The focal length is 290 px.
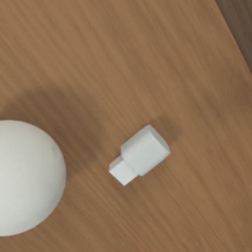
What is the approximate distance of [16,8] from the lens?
14.5 cm

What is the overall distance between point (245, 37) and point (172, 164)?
86 millimetres

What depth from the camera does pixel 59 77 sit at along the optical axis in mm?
159

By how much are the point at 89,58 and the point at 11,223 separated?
9.1 cm

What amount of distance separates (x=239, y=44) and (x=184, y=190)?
9.7 cm

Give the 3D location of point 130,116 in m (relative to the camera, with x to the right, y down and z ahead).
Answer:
(0.003, -0.006, 0.169)

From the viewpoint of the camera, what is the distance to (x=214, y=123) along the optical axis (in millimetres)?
173

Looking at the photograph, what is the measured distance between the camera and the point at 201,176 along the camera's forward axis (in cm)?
18.7

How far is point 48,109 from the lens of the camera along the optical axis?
166 millimetres

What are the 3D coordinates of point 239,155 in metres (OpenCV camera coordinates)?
(0.072, 0.019, 0.182)

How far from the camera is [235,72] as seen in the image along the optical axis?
16.2 cm

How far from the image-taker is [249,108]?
17.0 centimetres

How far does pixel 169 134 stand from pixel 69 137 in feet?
0.20

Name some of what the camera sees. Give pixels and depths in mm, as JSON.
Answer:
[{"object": "plug", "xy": [139, 155], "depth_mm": 159}, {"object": "bulb", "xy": [5, 178], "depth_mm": 121}]

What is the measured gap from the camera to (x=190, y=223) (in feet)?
0.66

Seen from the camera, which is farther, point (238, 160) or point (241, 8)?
point (238, 160)
